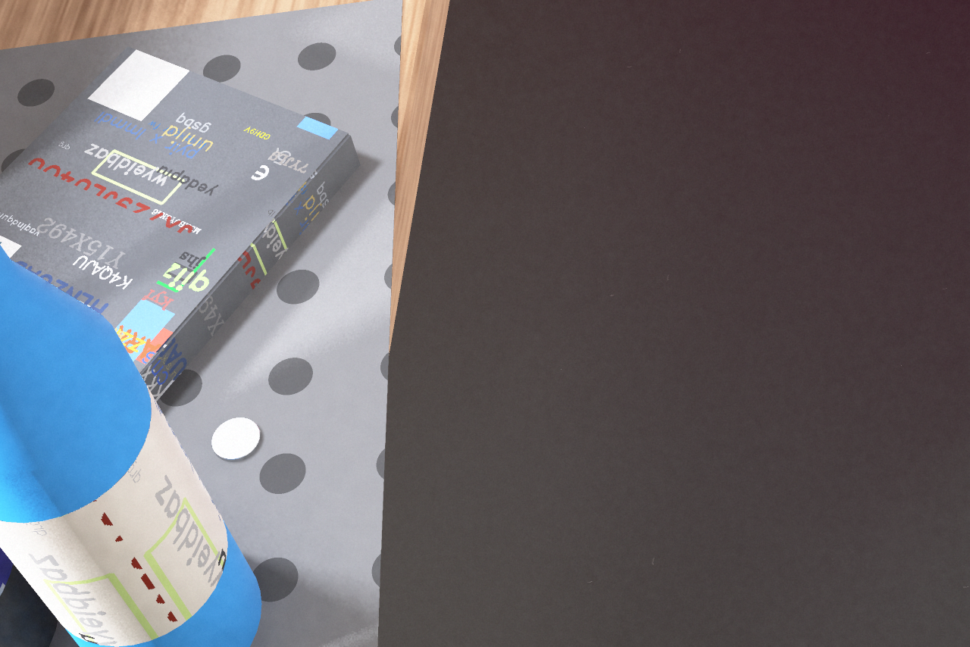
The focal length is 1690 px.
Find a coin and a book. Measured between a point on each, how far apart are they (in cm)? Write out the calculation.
Coin: at (236, 439), depth ≈ 60.8 cm
Book: at (167, 202), depth ≈ 66.3 cm
Difference in the image plane ≈ 9.6 cm
Depth difference = 66.3 - 60.8 = 5.5 cm
Straight-line distance = √(difference in the image plane² + depth difference²) = √(9.6² + 5.5²) = 11.1 cm
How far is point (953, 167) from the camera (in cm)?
180.6
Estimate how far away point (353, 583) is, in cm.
56.6
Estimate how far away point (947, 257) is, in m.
1.735
